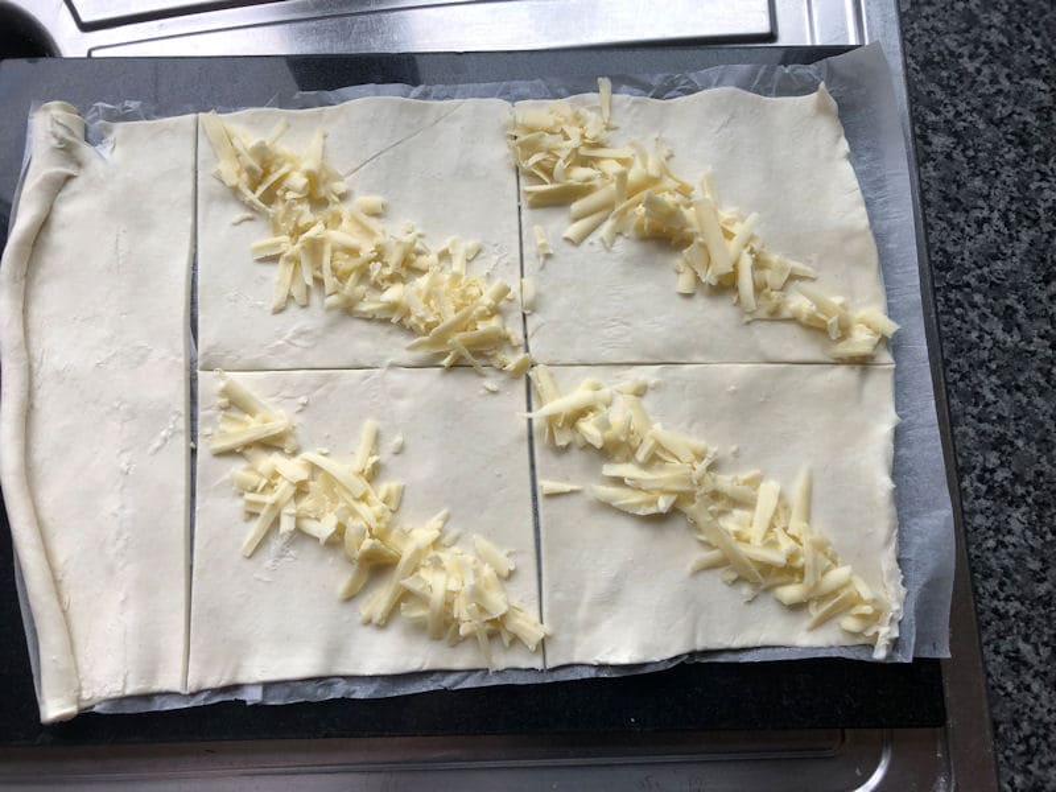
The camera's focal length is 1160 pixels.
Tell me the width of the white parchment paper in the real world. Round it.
28 centimetres.

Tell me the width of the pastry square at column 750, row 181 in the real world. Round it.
15 centimetres.

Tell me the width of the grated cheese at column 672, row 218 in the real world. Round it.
3 centimetres.

